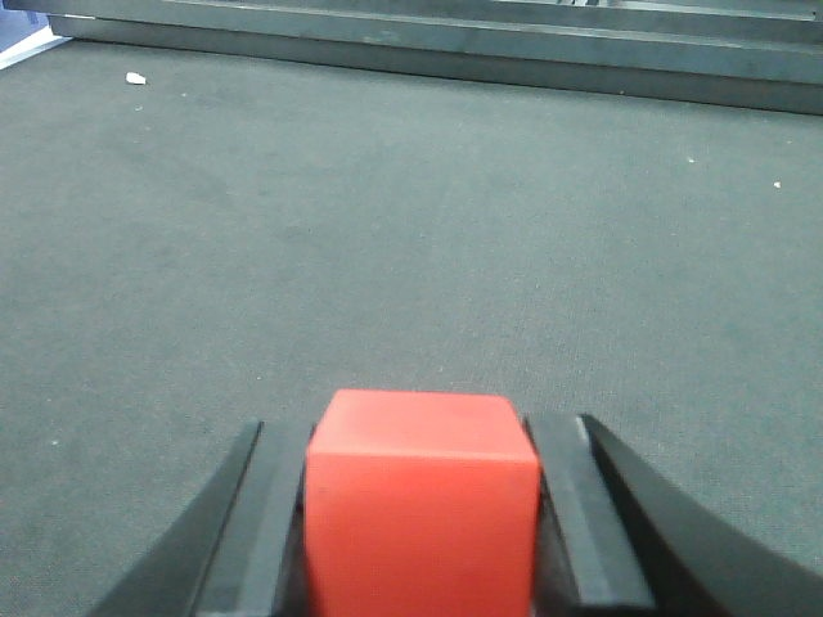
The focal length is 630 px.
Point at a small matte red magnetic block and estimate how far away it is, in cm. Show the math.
Position in the image: (425, 478)
Opposite edges: (305, 503), (536, 503)
Span in the image = 536 - 305 = 231 px
Actual span ~ 3.3 cm
Depth = focal length * actual span / span in the image = 630 * 3.3 / 231 = 9.0 cm
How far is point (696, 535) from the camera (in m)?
0.076
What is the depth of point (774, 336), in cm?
51.3
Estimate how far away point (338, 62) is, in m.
1.012
